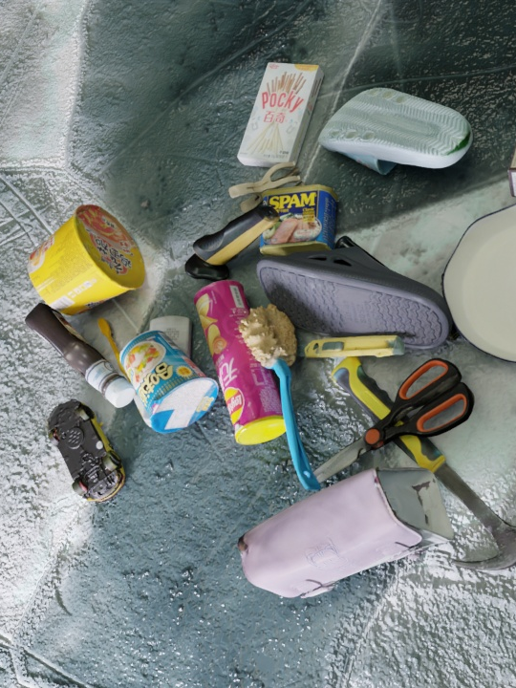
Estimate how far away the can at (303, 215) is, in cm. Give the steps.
Edges: (261, 202), (337, 202)
Physical size across the line of sight ≈ 10.1 cm
Size in pixels = 337 − 261 = 76 px
Focal length ≈ 880 px
Distance = focal length × physical size ÷ size in pixels = 880 × 10.1 ÷ 76 = 116.9 cm
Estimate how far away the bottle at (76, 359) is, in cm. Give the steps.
Edges: (32, 308), (131, 402)
Physical size across the line of sight ≈ 18.9 cm
Size in pixels = √((131 − 32)² + (402 − 308)²) = 137 px
Distance = focal length × physical size ÷ size in pixels = 880 × 18.9 ÷ 137 = 121.4 cm
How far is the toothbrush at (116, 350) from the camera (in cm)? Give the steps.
Edges: (98, 318), (146, 420)
Physical size across the line of sight ≈ 15.7 cm
Size in pixels = √((146 − 98)² + (420 − 318)²) = 113 px
Distance = focal length × physical size ÷ size in pixels = 880 × 15.7 ÷ 113 = 122.3 cm
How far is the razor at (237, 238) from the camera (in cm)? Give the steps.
Edges: (259, 204), (196, 278)
Physical size across the line of sight ≈ 13.1 cm
Size in pixels = √((259 − 196)² + (278 − 204)²) = 97 px
Distance = focal length × physical size ÷ size in pixels = 880 × 13.1 ÷ 97 = 118.8 cm
